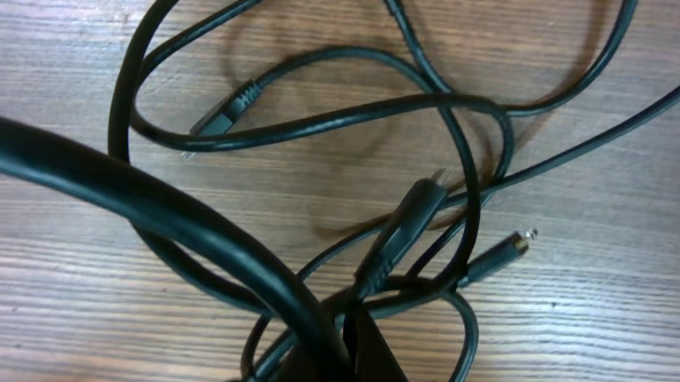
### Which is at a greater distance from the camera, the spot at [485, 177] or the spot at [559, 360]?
The spot at [559, 360] sits farther back.

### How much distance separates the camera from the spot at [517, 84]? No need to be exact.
Roughly 194 mm.

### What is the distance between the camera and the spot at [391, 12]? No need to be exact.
I'd say 182 mm.

